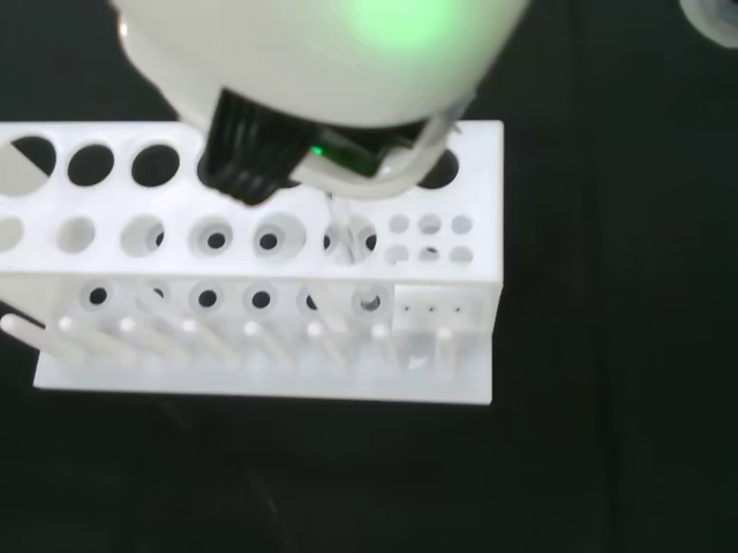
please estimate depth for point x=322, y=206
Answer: 28.9 centimetres
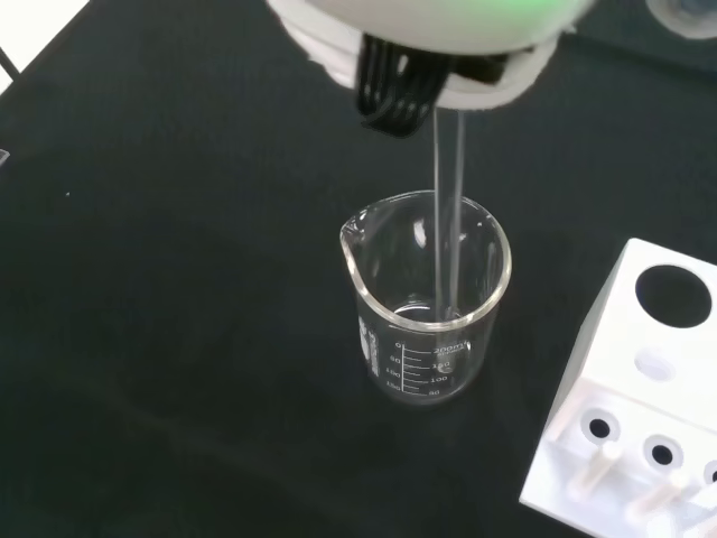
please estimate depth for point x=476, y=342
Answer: 30.4 centimetres
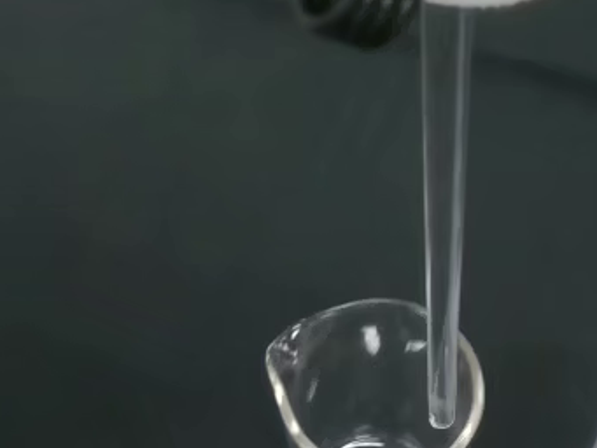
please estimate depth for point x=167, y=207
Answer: 52.7 centimetres
